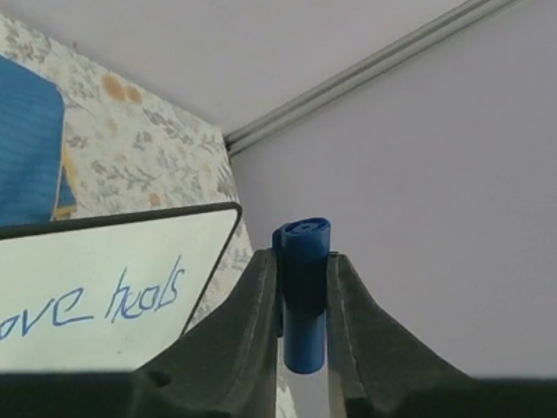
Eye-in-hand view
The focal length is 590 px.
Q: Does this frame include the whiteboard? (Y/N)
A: Y
